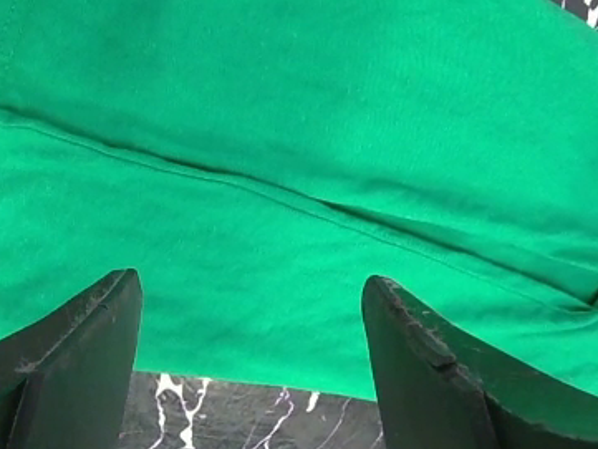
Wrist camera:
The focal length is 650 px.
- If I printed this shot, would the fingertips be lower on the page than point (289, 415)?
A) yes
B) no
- B)
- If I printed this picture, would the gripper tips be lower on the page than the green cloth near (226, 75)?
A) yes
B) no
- A)
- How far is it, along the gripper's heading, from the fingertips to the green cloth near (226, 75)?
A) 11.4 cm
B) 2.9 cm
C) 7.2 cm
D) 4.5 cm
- A)
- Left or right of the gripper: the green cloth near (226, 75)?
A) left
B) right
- A)
